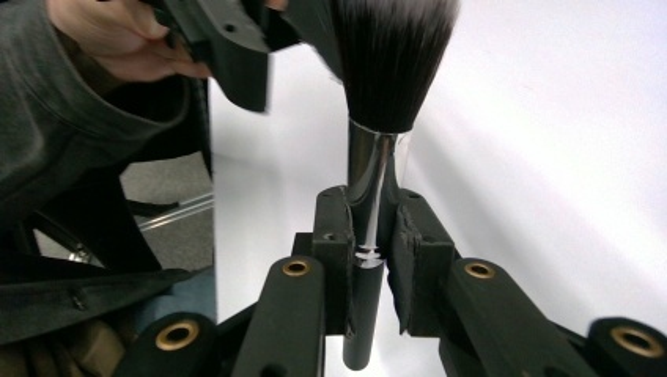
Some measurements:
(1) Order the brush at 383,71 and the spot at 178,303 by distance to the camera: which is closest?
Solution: the brush at 383,71
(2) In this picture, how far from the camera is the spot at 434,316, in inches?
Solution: ~3.0 in
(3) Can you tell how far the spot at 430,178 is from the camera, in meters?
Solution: ~0.254 m
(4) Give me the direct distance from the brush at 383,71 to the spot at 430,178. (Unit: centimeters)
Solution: ~20.0 cm
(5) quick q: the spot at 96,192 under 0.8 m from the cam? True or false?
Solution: true
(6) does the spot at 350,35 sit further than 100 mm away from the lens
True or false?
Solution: false
